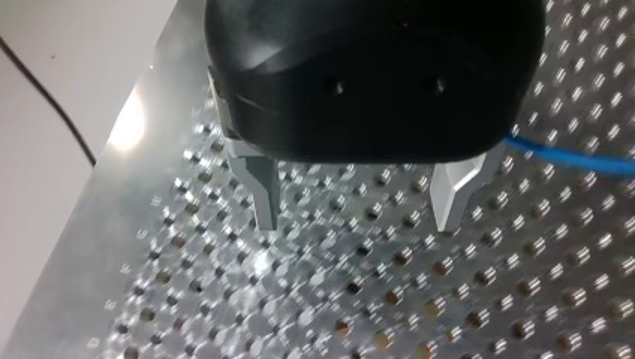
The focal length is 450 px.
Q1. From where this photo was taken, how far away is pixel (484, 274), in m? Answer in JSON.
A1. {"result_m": 0.219}

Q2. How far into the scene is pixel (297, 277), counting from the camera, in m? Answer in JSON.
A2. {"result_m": 0.231}

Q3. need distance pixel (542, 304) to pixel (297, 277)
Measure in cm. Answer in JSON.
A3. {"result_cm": 11.6}

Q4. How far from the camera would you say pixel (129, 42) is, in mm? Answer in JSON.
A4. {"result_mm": 323}

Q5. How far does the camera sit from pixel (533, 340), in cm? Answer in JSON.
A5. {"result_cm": 20.4}

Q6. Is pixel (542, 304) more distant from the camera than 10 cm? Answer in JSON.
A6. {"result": true}

